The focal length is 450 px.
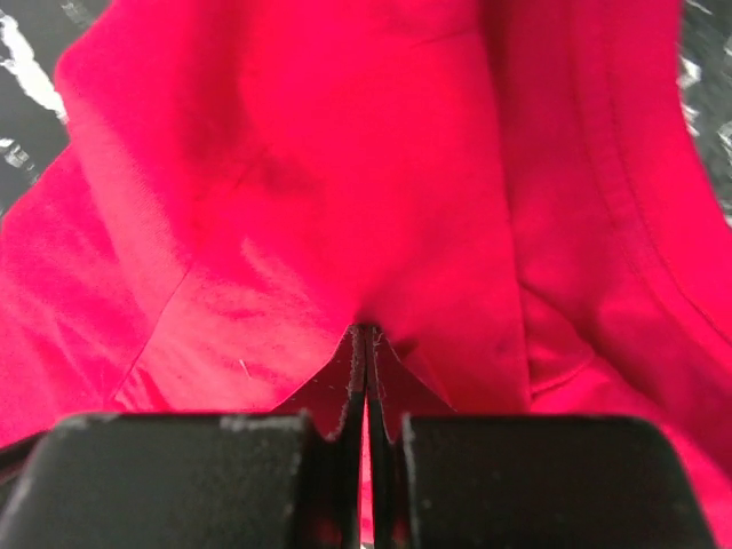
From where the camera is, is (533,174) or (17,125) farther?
(17,125)

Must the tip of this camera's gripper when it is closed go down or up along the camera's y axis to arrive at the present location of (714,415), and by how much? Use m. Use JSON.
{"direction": "down", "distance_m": 0.021}

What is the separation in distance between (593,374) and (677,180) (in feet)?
0.19

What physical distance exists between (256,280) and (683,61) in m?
0.13

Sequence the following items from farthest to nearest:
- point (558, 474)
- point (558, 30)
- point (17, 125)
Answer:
1. point (17, 125)
2. point (558, 30)
3. point (558, 474)

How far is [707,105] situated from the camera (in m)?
0.10

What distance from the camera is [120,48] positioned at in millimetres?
108

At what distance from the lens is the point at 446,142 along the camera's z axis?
0.12 meters

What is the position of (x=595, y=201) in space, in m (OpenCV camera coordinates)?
(0.058, -0.020, 0.114)

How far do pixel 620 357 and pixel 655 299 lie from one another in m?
0.02

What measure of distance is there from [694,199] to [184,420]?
0.12m

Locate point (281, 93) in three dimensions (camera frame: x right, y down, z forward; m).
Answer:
(-0.024, -0.050, 0.119)

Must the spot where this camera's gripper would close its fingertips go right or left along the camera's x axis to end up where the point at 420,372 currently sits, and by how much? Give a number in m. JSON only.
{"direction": "right", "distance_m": 0.018}

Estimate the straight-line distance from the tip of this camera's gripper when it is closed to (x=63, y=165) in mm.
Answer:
122

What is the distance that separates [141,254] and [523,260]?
4.65 inches

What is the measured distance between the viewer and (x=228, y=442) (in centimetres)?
3.3

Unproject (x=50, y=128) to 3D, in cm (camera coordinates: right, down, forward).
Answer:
(-11.7, -5.5, 16.2)

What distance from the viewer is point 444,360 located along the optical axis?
0.476 ft

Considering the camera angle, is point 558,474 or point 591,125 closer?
point 558,474

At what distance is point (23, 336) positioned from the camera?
0.22 meters

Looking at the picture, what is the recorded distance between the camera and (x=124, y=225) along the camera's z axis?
0.14 meters

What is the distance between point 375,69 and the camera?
0.11 metres

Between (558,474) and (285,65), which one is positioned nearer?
(558,474)

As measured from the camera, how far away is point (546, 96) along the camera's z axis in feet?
0.35

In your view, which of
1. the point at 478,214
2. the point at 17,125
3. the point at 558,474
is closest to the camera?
the point at 558,474

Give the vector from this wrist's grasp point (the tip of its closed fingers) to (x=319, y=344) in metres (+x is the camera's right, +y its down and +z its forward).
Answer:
(-0.016, 0.003, 0.007)

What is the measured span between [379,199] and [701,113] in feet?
0.26
